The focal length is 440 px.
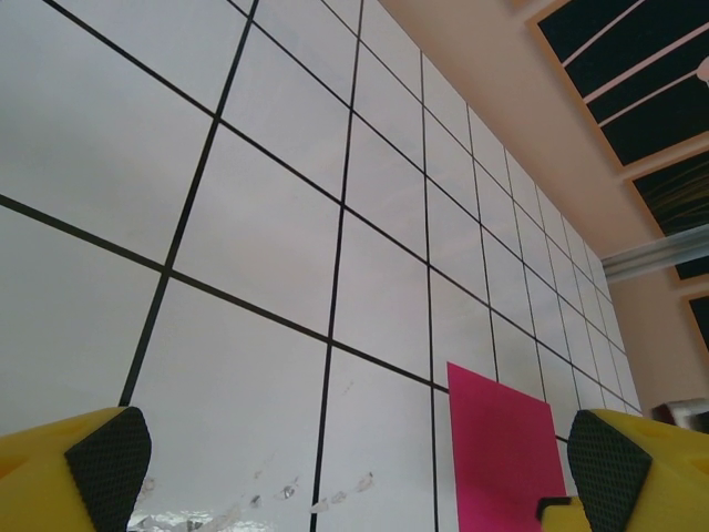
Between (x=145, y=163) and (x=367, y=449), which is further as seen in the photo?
(x=367, y=449)

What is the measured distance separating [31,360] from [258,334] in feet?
0.310

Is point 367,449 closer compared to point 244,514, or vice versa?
point 244,514

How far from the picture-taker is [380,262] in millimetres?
314

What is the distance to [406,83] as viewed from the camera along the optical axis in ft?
1.477

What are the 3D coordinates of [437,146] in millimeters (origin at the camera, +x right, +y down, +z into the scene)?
(88, -126, 454)

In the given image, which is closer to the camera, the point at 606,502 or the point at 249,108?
the point at 606,502

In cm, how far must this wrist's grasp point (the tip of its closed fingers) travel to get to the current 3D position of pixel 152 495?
11.1

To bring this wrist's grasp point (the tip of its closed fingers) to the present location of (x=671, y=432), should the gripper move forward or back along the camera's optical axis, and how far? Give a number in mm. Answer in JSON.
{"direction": "back", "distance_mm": 18}

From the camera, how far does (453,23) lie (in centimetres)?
50.8

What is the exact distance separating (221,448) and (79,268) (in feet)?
0.303

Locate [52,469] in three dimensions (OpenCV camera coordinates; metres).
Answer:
(-0.046, 0.031, 0.067)

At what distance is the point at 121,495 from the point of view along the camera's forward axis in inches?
3.36

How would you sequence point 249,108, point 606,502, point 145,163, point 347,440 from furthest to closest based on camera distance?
point 249,108, point 347,440, point 145,163, point 606,502

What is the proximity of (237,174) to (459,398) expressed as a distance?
0.226m

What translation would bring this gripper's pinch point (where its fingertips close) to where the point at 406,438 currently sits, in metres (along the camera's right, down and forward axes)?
(0.032, 0.071, 0.178)

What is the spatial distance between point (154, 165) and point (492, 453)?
12.19 inches

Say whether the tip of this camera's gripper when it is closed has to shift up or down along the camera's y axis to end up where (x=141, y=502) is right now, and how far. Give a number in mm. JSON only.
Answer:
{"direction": "down", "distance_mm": 50}

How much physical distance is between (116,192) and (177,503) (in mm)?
129

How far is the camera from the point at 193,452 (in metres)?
0.175

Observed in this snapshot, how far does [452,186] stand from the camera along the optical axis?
0.450 metres

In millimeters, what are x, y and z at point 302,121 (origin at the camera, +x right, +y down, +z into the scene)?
(-34, -102, 302)

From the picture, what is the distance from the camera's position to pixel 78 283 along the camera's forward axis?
0.165 metres

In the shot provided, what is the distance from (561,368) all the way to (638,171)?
394 mm

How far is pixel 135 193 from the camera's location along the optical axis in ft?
0.638

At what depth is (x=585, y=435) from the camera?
0.088 metres

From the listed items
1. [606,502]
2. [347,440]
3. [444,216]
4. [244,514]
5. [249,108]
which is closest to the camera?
[606,502]
